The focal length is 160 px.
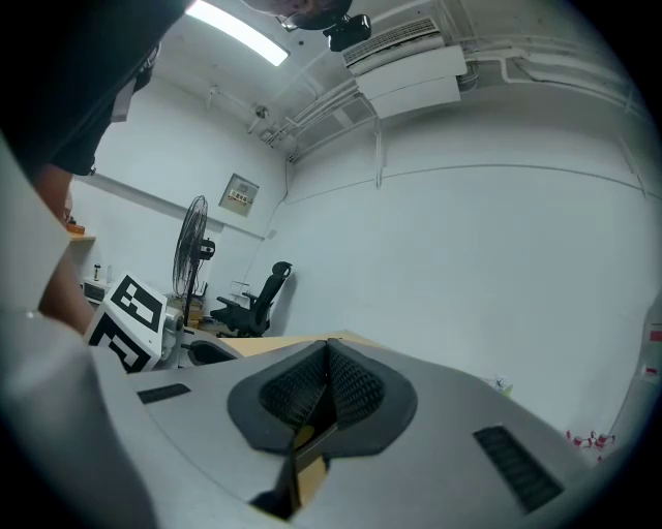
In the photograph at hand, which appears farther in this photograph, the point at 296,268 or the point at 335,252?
the point at 296,268

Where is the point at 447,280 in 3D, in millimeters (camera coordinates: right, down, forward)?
(692, 120, 799)

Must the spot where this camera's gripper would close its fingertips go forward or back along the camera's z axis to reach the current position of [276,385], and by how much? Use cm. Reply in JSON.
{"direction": "back", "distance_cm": 5.0}

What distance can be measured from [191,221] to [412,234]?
5.235 ft

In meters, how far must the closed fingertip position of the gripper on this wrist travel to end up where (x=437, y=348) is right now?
0.990

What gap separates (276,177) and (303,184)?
567 mm

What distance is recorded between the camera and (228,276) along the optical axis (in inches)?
78.49

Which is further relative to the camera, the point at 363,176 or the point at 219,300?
the point at 363,176

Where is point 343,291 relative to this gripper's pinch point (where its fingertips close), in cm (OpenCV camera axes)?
(11.5, 20.5, 114.9)

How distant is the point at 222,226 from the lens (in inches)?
74.20

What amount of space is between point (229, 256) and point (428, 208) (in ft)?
7.817

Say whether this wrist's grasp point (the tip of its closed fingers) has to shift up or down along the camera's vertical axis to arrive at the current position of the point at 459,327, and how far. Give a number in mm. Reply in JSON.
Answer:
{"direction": "down", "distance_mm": 319}

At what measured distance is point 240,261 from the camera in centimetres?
211.2

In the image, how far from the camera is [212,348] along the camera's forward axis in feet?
0.532

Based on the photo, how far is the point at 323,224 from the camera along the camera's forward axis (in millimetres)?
1638

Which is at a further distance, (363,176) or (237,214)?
(237,214)

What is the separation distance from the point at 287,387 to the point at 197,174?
250.7 cm

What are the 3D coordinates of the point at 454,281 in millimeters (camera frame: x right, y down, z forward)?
(723, 125, 770)

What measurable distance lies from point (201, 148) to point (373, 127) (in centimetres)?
224.2

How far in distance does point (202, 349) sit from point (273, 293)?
5.029 feet

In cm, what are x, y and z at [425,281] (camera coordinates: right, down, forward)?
(59.0, 13.3, 88.2)

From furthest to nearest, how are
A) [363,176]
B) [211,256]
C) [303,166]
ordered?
[303,166]
[363,176]
[211,256]

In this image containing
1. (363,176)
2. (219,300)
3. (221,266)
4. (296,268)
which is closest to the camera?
(219,300)

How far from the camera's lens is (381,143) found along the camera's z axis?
135.3 centimetres

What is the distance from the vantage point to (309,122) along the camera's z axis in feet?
5.528

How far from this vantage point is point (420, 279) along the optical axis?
0.906 meters

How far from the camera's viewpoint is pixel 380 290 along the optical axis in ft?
3.493
